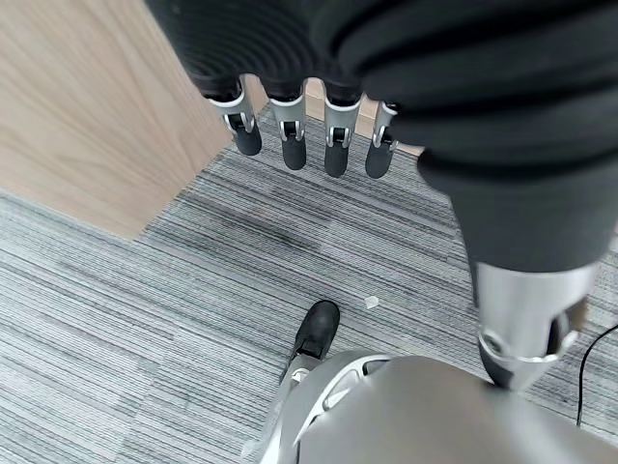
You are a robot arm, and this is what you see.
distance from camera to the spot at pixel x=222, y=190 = 62.7cm.
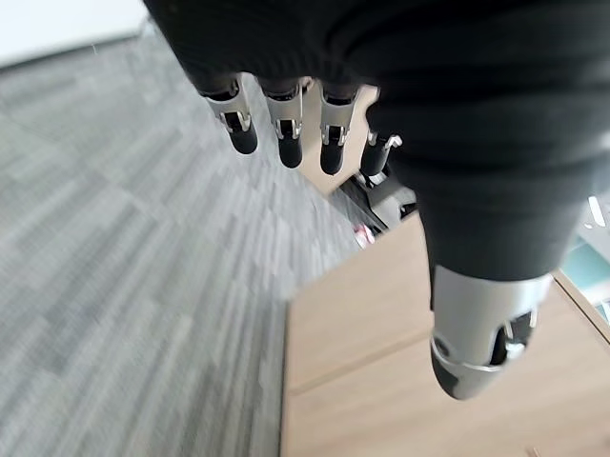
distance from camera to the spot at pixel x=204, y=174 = 132.4cm.
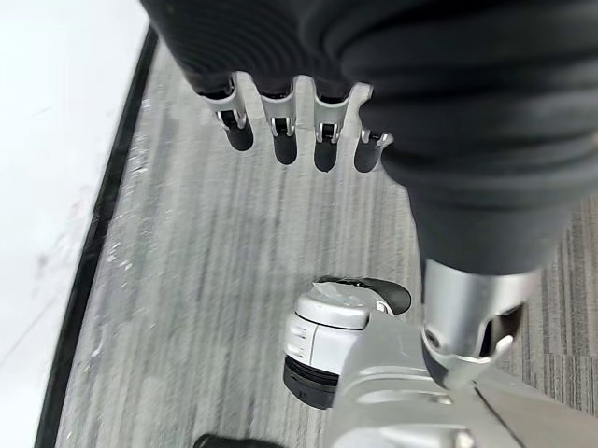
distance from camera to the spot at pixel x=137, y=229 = 59.7cm.
